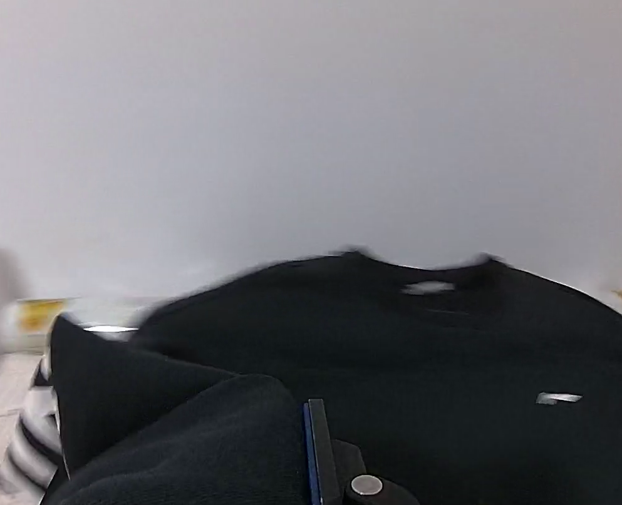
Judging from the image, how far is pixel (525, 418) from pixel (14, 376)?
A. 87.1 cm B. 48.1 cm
B. 48.1 cm
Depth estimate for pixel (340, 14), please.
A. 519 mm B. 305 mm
B. 305 mm
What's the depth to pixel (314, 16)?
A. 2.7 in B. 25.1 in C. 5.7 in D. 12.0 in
D. 12.0 in
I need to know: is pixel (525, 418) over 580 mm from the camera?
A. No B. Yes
A. No
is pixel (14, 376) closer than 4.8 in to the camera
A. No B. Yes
A. No
